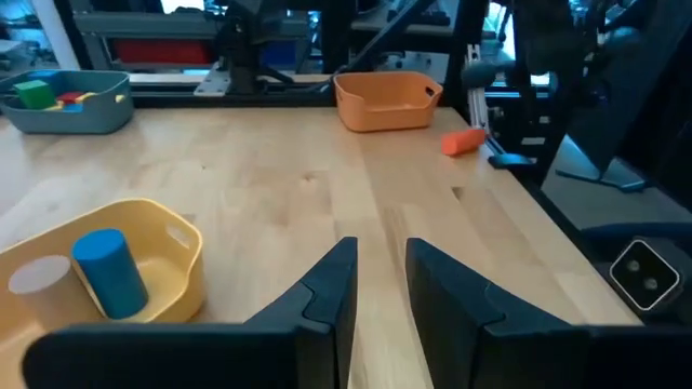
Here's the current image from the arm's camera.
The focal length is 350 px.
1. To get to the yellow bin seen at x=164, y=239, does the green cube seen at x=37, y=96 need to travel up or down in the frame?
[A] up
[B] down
B
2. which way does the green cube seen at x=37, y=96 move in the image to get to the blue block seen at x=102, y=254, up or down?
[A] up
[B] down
B
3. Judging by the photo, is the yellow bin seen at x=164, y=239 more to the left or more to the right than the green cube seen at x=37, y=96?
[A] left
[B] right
B
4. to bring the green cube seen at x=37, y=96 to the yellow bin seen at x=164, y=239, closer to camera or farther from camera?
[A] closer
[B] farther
A
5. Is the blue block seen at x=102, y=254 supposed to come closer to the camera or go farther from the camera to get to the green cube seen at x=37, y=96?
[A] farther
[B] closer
A
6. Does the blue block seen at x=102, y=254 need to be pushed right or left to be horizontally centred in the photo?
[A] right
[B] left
A
